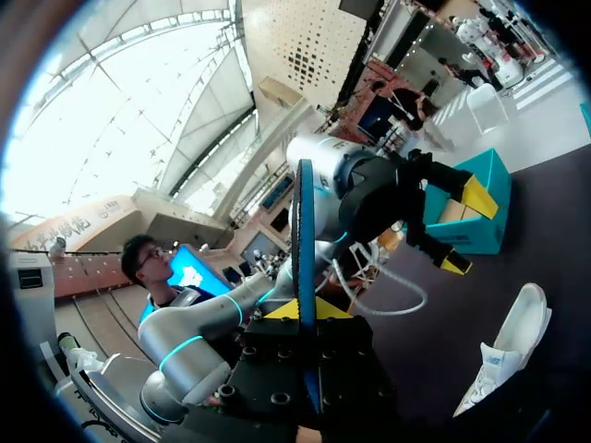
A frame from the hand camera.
Q: Pixel [396, 138] is how far from the camera (meters)?
A: Roughly 5.433 m.
Q: depth of the insole at [305, 232]
Use meters.
A: Roughly 0.102 m.
Q: How far away does pixel [398, 353] sit from the point where this was shot (meters)?
A: Roughly 0.426 m.
Q: In this picture, how far from the camera is pixel [392, 293] (meters)?
A: Roughly 0.675 m.
Q: Say the depth of pixel [428, 161]. Use meters.
A: Roughly 0.157 m.
Q: Pixel [293, 148] or pixel [404, 333], which one's closer?
A: Pixel [293, 148].
Q: How far from the camera would you say pixel [229, 159] is (meters)?
A: Roughly 7.554 m.
Q: Could you work out the distance between pixel [293, 148] and the insole at [305, 232] (meters)?
A: Roughly 0.314 m.
